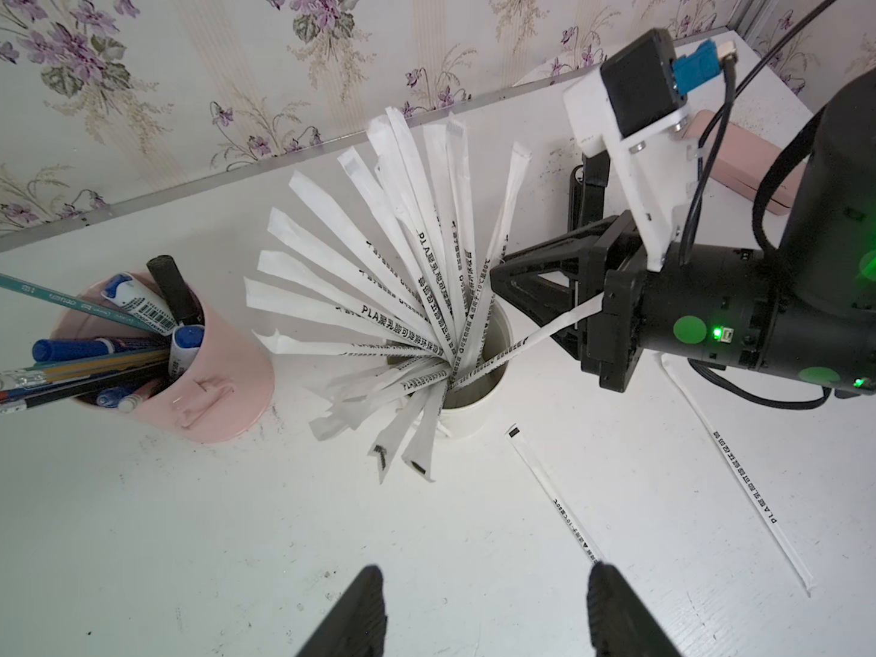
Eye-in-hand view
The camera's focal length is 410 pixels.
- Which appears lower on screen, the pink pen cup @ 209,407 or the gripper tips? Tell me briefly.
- In the photo, the gripper tips appear lower than the pink pen cup @ 209,407.
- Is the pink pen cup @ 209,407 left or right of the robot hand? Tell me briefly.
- Left, I think.
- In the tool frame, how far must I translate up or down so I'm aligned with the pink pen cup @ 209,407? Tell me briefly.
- Move 3.1 in down.
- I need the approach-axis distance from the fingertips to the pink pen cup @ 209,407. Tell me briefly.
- I'd say 7.4 in.
